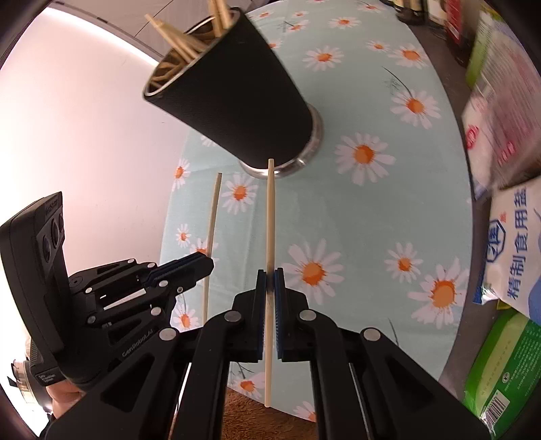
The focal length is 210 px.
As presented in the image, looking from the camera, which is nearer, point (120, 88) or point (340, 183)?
point (340, 183)

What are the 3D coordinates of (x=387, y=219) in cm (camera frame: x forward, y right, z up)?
(17.3, 11.2, 0.5)

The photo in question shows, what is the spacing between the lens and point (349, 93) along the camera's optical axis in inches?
8.14

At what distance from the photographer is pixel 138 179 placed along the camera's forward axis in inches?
47.92

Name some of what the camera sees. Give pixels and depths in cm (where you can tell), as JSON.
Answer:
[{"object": "green packet", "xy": [500, 365]}, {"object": "cup", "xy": [236, 98], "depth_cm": 12.7}]

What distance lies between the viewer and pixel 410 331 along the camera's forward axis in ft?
0.466

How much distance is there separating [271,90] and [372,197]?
0.133 m

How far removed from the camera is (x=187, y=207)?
307 millimetres

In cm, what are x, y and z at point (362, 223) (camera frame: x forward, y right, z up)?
(18.4, 8.9, 0.1)

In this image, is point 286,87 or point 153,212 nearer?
point 286,87

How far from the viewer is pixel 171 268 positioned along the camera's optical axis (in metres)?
0.152

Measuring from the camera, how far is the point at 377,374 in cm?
4.5

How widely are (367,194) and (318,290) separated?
107 mm

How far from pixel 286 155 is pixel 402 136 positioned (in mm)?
130

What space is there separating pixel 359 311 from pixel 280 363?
108 mm

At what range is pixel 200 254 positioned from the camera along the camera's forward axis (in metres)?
0.171

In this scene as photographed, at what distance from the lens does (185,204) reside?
310 millimetres
